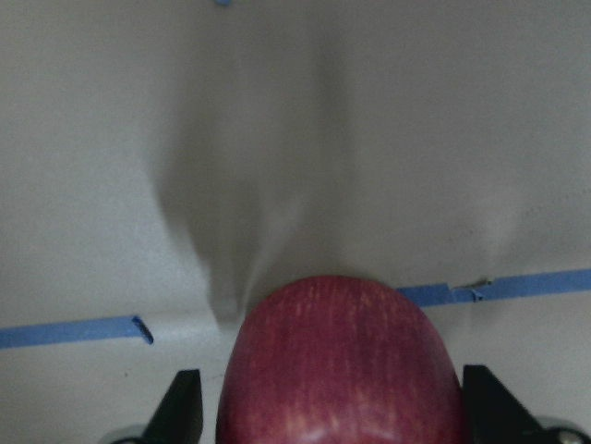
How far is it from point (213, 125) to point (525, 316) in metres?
0.129

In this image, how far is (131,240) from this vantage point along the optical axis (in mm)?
138

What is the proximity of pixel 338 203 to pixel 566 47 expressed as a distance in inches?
2.88

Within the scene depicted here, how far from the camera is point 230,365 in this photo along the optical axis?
13.5 centimetres

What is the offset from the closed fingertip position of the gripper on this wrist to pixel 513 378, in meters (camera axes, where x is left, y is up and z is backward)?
(-0.076, -0.006, -0.014)

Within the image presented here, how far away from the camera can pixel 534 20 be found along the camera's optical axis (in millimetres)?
108

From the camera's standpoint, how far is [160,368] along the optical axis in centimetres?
16.7

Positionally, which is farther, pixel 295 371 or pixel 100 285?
pixel 100 285

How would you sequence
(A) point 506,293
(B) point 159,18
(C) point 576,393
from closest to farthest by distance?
(B) point 159,18 < (A) point 506,293 < (C) point 576,393

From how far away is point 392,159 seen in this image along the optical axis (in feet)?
0.412

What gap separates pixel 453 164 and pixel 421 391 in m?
0.065

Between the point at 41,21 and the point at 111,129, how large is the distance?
3.0 centimetres

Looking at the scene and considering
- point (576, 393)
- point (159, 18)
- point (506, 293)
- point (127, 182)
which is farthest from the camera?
point (576, 393)

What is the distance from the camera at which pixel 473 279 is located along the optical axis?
5.83 inches

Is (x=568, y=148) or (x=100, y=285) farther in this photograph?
(x=100, y=285)

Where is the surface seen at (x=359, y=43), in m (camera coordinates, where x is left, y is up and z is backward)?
(-0.016, 0.046, -0.110)

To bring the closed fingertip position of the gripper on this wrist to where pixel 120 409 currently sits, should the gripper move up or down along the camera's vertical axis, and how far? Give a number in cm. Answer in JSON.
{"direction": "down", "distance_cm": 2.0}

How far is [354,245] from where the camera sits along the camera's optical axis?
14.0 cm

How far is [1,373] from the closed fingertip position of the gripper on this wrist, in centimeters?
12.8

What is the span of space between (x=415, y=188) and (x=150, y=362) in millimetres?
117

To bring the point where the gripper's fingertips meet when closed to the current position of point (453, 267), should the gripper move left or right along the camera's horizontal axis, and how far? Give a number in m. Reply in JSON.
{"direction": "right", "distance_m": 0.041}

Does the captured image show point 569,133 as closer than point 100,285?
Yes

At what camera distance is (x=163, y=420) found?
0.372ft

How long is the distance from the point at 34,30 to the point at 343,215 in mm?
97

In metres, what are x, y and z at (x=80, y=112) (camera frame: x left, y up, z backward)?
(0.059, 0.030, -0.118)

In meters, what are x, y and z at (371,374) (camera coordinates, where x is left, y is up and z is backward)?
(-0.020, -0.040, -0.114)

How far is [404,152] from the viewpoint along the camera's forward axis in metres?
0.125
